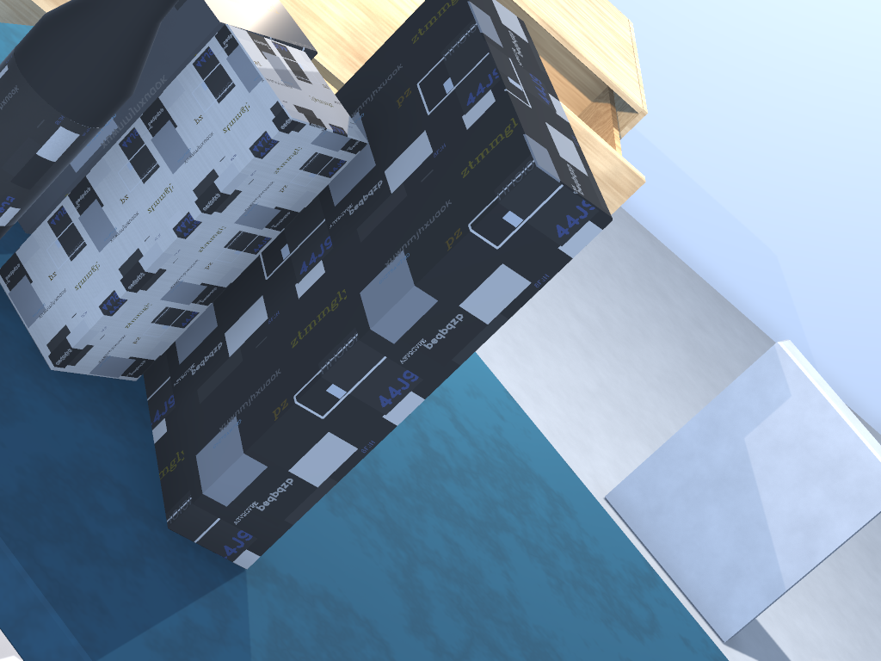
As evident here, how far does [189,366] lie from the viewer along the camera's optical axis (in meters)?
1.239

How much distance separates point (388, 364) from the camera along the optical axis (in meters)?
1.138

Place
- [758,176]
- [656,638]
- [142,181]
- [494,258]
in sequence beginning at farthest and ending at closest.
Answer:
[758,176], [656,638], [142,181], [494,258]

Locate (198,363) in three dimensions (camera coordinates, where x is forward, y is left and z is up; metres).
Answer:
(1.233, 0.131, -0.018)

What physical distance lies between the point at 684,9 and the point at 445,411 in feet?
9.818

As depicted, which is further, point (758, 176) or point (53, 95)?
point (758, 176)

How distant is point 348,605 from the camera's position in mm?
1260

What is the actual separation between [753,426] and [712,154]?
1.343 metres

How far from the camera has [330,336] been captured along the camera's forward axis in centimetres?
114.6

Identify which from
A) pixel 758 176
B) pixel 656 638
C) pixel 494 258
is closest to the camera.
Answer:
pixel 494 258

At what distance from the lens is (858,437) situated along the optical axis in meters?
3.255

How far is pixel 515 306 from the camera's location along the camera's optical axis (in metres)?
1.132

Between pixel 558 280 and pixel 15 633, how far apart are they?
2972mm

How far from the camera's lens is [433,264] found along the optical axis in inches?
43.59

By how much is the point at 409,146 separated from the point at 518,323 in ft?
8.257

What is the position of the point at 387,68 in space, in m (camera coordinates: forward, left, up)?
(1.231, 0.029, 0.142)

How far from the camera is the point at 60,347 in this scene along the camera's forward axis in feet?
3.940

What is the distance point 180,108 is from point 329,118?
0.077 m

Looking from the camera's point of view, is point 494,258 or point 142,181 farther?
point 142,181

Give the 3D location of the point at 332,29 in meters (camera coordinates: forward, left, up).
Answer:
(2.093, 0.099, 0.277)

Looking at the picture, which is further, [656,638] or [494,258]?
[656,638]

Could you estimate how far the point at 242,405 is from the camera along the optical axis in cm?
117.8

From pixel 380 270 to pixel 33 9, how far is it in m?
1.220
